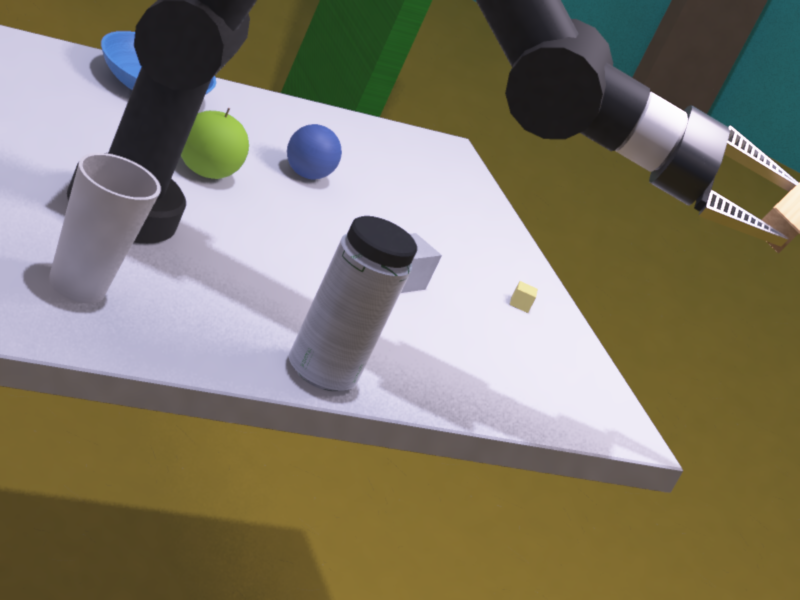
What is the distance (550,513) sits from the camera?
3.095m

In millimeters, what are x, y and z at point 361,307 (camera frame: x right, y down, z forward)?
(-32, 6, 1706)

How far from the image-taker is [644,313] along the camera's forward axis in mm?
3864

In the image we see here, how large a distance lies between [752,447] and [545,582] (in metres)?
0.774

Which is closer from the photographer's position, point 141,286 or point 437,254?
point 141,286

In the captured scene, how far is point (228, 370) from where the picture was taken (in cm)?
171.4

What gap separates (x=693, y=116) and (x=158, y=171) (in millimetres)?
477

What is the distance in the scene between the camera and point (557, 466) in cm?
184.4

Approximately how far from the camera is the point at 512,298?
2040mm

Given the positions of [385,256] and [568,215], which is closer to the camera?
[385,256]

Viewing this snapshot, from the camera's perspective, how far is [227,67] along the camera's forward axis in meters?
4.054

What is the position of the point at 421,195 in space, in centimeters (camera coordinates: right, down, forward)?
(2.3, -11.2, 218.3)

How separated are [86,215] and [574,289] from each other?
7.346 feet

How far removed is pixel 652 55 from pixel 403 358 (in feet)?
9.861

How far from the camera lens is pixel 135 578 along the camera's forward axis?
255.0 cm

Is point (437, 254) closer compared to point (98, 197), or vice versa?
point (98, 197)

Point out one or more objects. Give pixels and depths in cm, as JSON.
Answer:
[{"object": "jar", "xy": [353, 303], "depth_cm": 170.5}, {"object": "block", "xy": [523, 296], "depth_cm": 203.5}]

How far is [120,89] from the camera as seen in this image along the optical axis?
2.101 m
